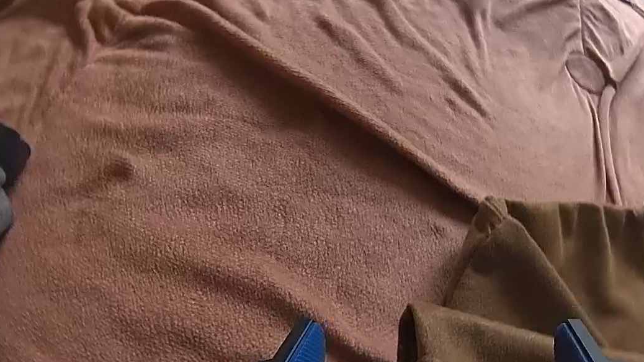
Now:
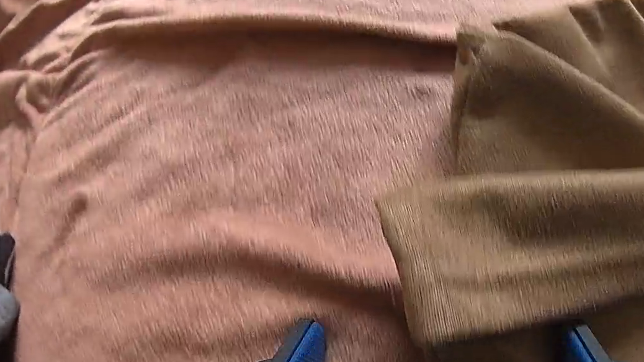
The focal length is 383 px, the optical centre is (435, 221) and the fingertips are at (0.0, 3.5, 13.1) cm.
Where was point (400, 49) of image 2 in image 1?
[433, 188]
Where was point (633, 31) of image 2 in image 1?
[595, 235]
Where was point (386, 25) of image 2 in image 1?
[431, 164]
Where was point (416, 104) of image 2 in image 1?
[431, 238]
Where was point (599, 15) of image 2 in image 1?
[576, 215]
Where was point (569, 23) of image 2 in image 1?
[555, 218]
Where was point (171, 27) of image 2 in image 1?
[259, 56]
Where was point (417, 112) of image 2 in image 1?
[430, 244]
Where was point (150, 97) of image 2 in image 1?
[219, 111]
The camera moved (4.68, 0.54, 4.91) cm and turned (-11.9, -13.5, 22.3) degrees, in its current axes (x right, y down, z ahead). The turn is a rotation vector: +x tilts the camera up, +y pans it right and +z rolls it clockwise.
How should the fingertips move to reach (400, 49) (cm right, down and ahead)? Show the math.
Match in image 1: (433, 188)
Lens distortion: large, but it mostly cancels out here
Without the rotation = (433, 188) rotated by (11.9, 13.5, -22.3) degrees = (495, 91)
Shift in x = 495 - 400 = 95 px
Pixels from centre = 495 - 435 = 60 px
Depth = (focal length * move right - pixels from centre * move ahead) / shift = (383 * 4.68 - 60 * 4.91) / 95 = (1792.44 - 294.6) / 95 = 1497.84 / 95 = 15.8 cm
Right of the camera: about -1.6 cm
Down from the camera: about -7.6 cm
From the fingertips = (right, down, depth) - fingertips = (-1.6, -7.6, 15.8) - (0.0, 3.5, 13.1) = (-1.6, -11.1, 2.7) cm
Would the fingertips close on that exact spot? no
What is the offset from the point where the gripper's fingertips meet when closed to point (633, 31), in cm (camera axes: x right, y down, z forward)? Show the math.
Match in image 1: (595, 235)
Lens distortion: too large to triangulate
Depth by eye: about 15.5 cm
Right of the camera: about 9.9 cm
Down from the camera: about -9.4 cm
From the fingertips = (right, down, depth) - fingertips = (9.9, -9.4, 15.5) - (0.0, 3.5, 13.1) = (9.9, -12.9, 2.4) cm
Would the fingertips close on that exact spot? no
